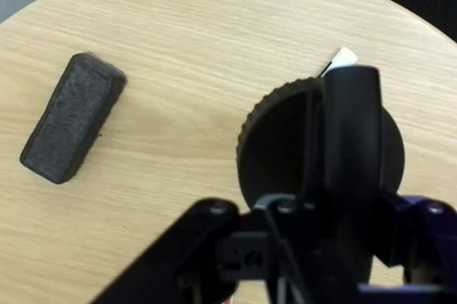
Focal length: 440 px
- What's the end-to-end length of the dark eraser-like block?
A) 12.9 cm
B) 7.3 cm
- A
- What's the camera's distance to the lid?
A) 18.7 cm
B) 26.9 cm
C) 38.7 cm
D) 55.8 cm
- A
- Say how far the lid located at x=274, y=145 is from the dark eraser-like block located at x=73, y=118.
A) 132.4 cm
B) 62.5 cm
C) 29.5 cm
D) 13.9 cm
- C
